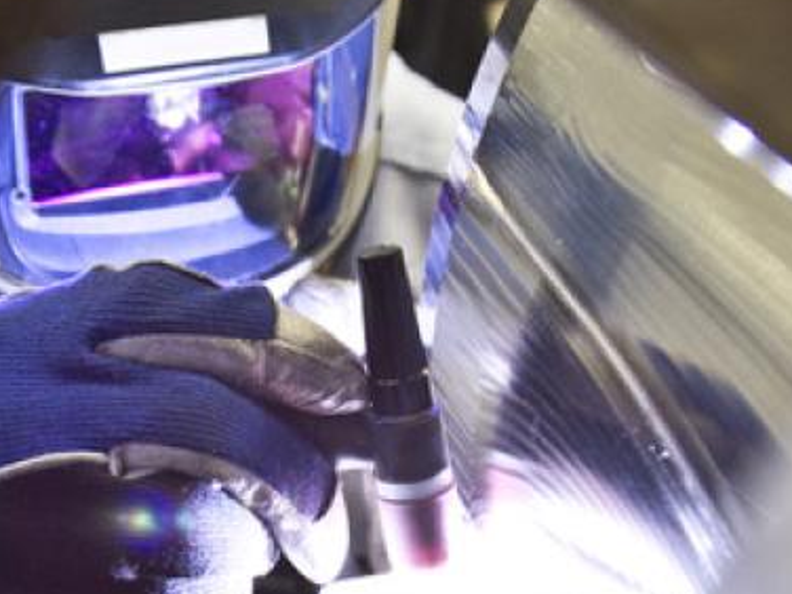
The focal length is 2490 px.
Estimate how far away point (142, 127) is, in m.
0.978
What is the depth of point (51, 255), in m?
0.980
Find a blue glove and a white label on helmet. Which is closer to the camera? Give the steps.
Blue glove: pixel (87, 483), depth: about 68.7 cm
White label on helmet: pixel (184, 43), depth: about 89.4 cm
Depths: 68.7 < 89.4
Closer: blue glove
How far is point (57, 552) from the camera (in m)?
0.684
